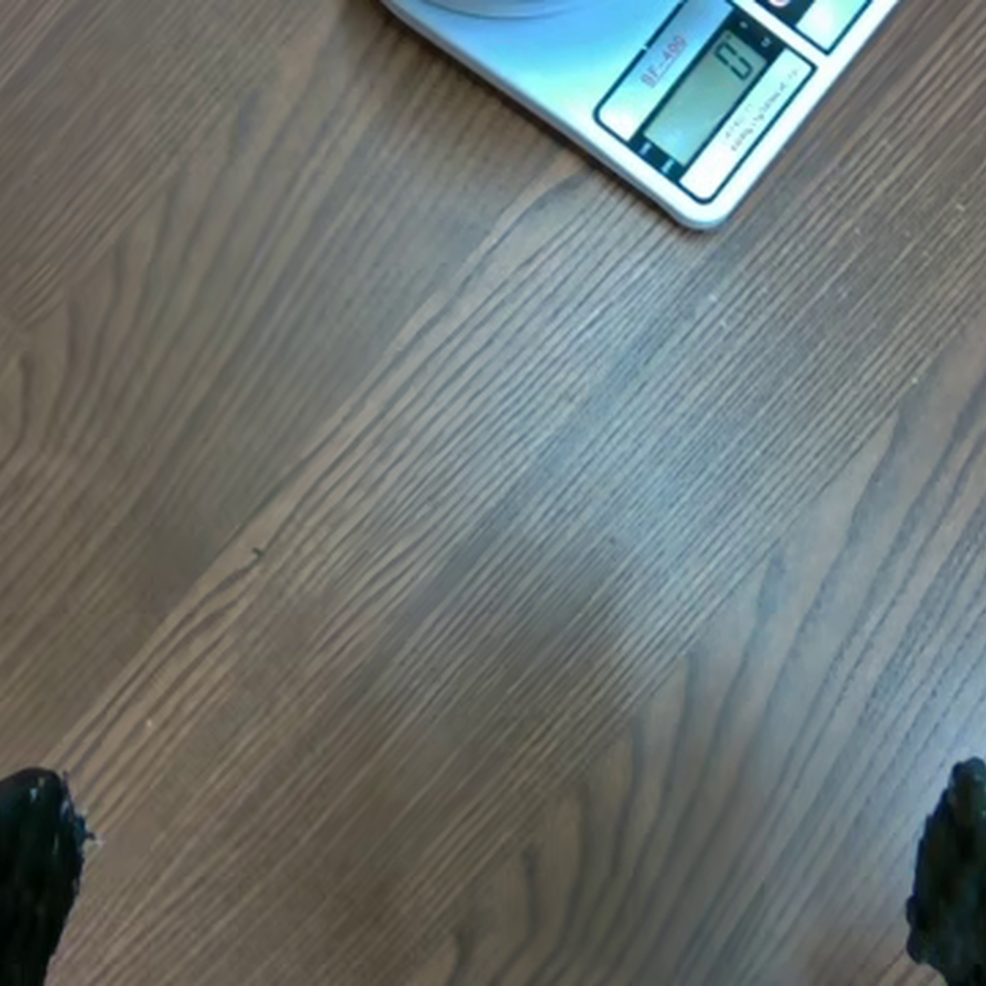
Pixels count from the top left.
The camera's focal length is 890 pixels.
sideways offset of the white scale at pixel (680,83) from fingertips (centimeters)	right: 6.4
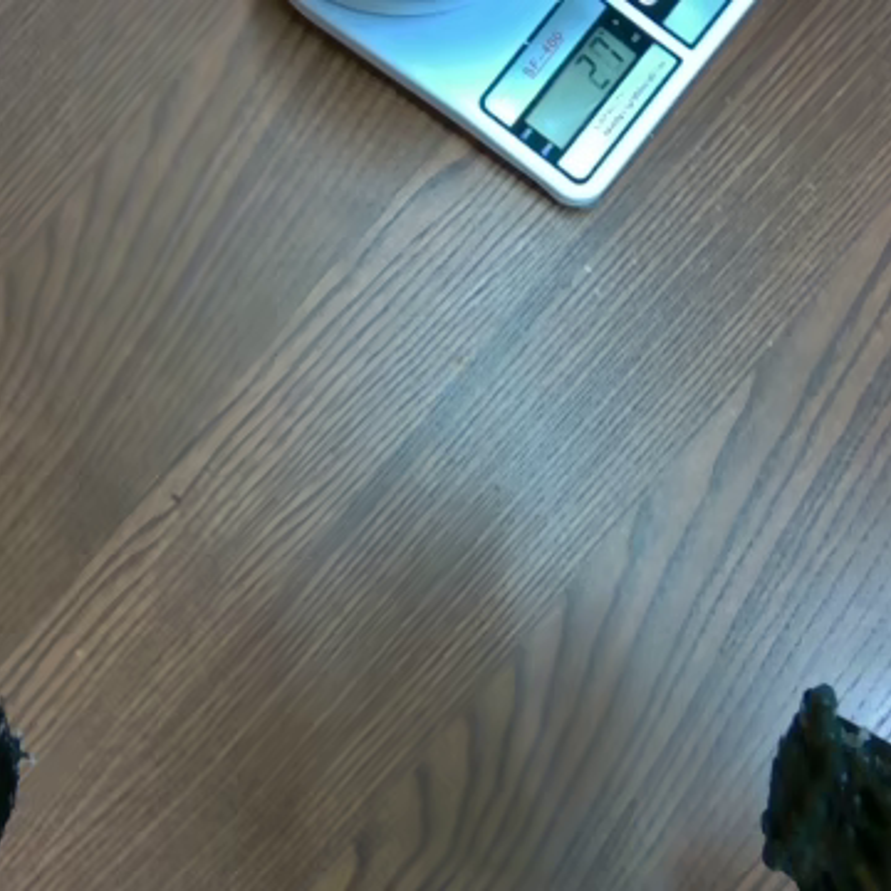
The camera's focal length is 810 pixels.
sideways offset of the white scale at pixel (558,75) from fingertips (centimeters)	right: 6.4
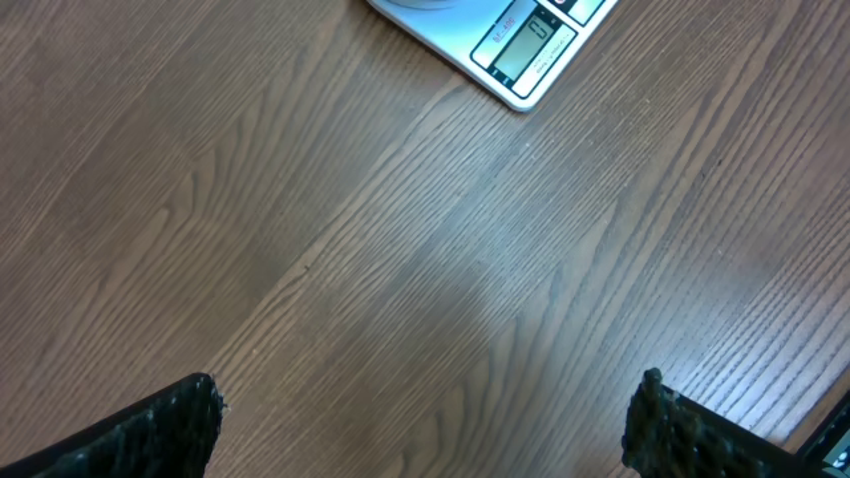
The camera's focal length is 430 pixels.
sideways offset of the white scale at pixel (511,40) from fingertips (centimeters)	right: 6.6
